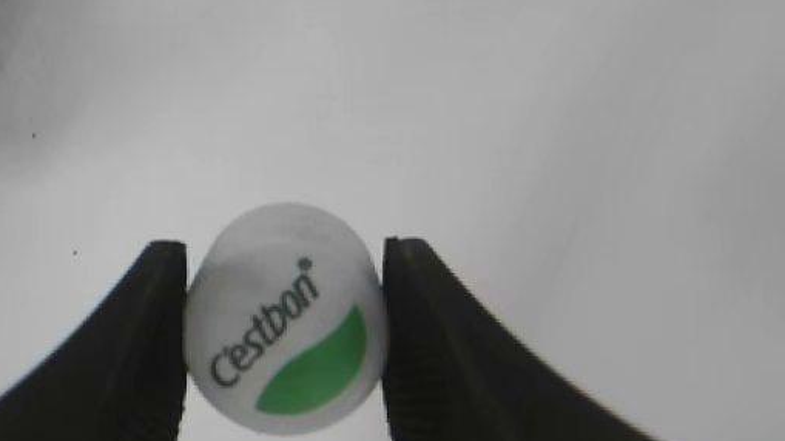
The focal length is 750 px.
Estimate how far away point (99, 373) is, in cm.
8.1
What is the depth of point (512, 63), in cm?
33.3
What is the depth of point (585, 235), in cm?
33.6
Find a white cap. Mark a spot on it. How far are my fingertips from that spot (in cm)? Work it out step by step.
Where the fingertips would meet: at (288, 297), depth: about 12.1 cm
White cap: at (286, 319), depth: about 10.9 cm
Forward = object depth - fingertip depth = 10.9 - 12.1 = -1.2 cm
Right of the fingertips: about 0.0 cm
Down from the fingertips: about 0.1 cm
Distance = sqrt(forward^2 + right^2 + down^2) = sqrt((-1.2)^2 + 0.0^2 + 0.1^2) = 1.2 cm
